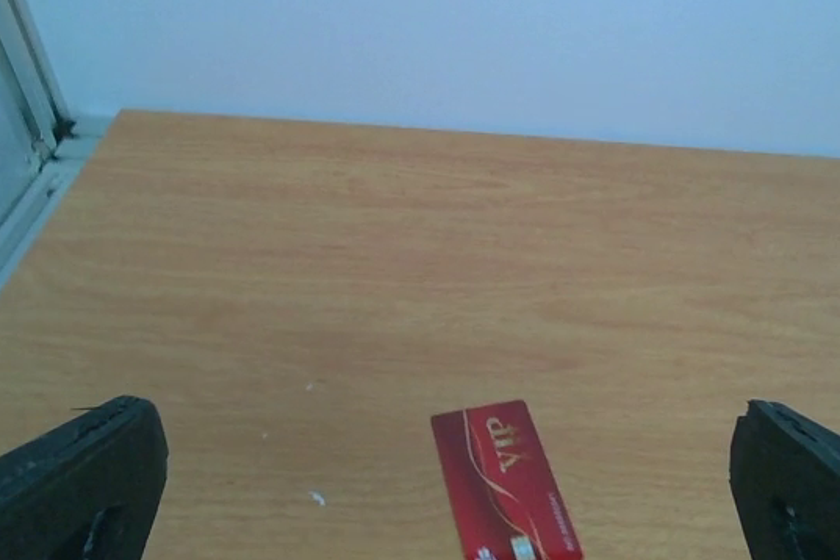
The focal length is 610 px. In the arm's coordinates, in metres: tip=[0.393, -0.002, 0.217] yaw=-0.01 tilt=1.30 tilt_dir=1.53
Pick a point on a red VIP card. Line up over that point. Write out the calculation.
Red VIP card: at (513, 523)
Spot straight below the gripper: below the image
Gap right in the image ≈ 0.053 m
Gap up in the image ≈ 0.073 m
Image right, in the arm's axes = (cos(yaw), sin(yaw)) = (cos(-0.01), sin(-0.01)) = (1.000, -0.010)
Image up, in the arm's axes = (-sin(yaw), cos(yaw)) = (0.010, 1.000)
Move = gap right × image right + gap up × image up = 0.053 × (1.000, -0.010) + 0.073 × (0.010, 1.000) = (0.054, 0.072) m
New position = tip + move = (0.393, -0.002) + (0.054, 0.072) = (0.447, 0.070) m
Length of the move = √(0.054² + 0.072²) = 0.090 m
Already lined up (within 0.02 m)? 0.090 ≥ 0.02, so no
